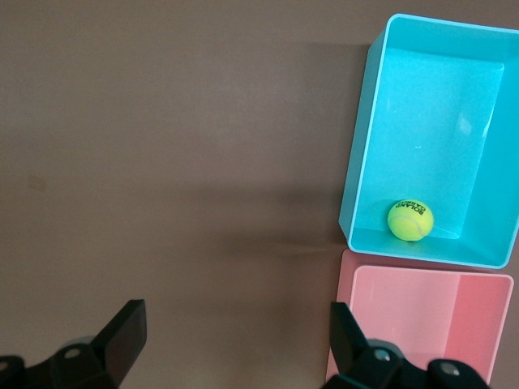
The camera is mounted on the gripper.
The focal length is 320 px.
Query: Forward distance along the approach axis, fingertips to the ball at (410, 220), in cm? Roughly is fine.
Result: 32
